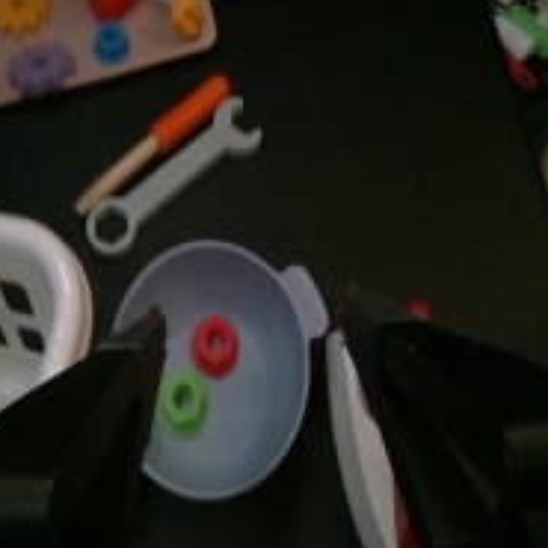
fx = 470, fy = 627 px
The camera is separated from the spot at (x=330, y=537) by 31 cm.
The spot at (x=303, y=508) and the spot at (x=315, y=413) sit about 5 cm from each other.
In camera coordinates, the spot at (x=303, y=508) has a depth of 31 cm.
